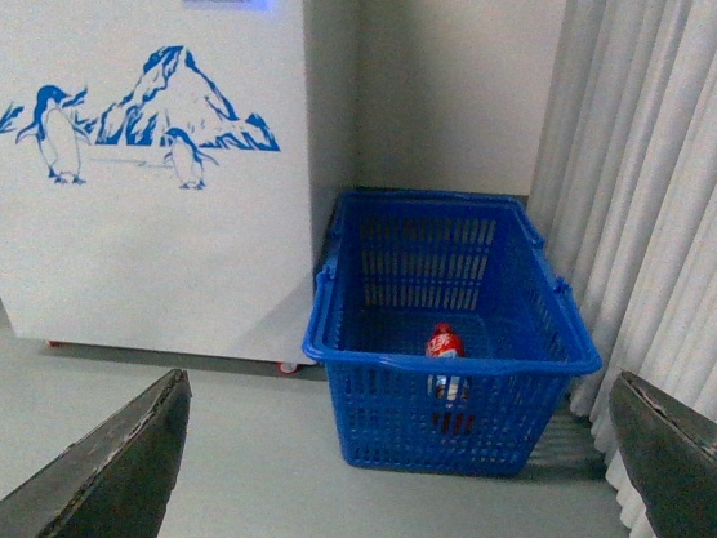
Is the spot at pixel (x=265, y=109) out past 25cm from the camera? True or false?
true
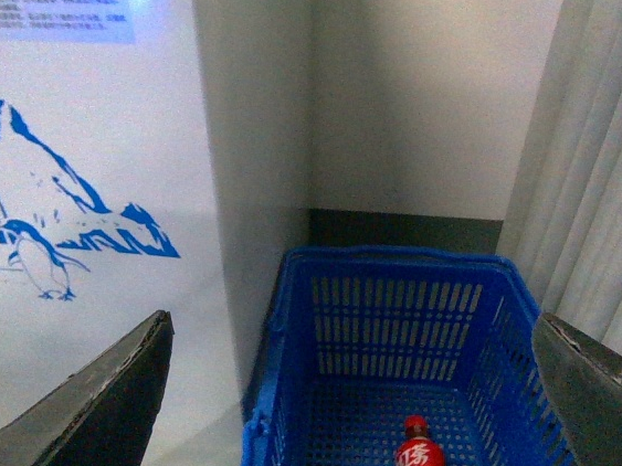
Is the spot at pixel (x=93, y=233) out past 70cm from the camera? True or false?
false
